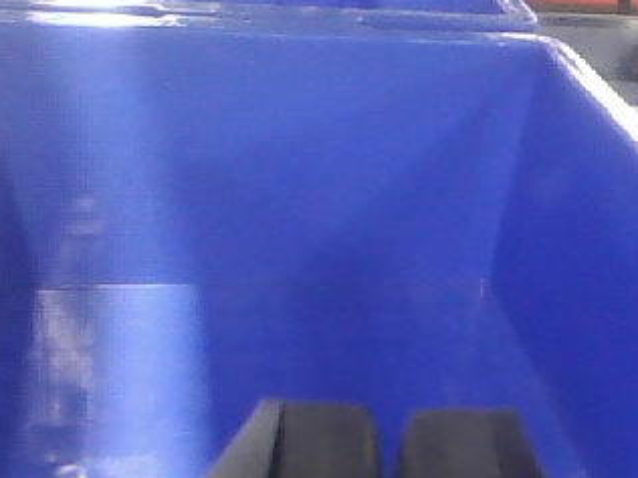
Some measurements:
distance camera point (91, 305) Along the camera's viewing axis, point (91, 305) is 590 mm out.
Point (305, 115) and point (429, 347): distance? The 3D distance between point (305, 115) and point (429, 347) comes to 153 mm.
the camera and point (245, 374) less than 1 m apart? Yes
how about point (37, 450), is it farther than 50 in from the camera No
